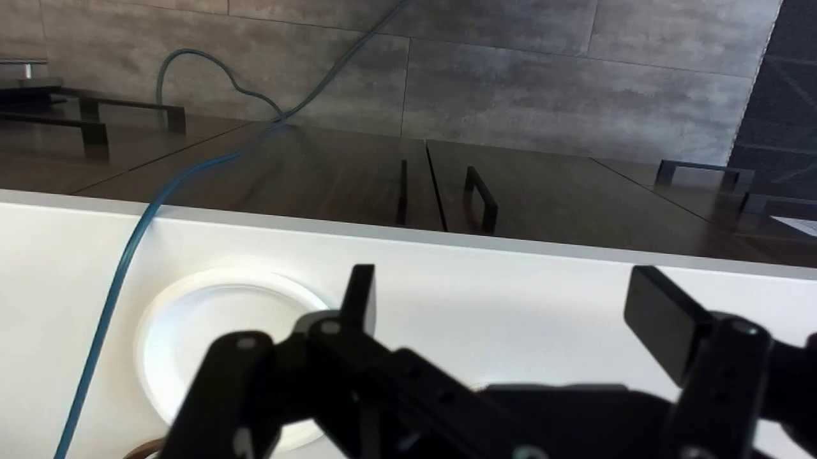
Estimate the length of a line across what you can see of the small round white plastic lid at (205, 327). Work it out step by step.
Actual span ≈ 17.6 cm
Endpoints: (138, 377), (277, 275)
Apparent span = √((277 - 138)² + (377 - 275)²) = 172 px
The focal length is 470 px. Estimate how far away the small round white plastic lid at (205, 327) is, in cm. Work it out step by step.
Depth = focal length · actual span / apparent span = 470 · 17.6 / 172 = 48.1 cm
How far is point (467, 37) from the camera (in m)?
1.140
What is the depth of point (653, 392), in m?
0.538
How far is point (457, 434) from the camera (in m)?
0.073
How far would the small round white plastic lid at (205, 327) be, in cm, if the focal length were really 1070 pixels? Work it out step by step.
Depth = focal length · actual span / apparent span = 1070 · 17.6 / 172 = 109.5 cm
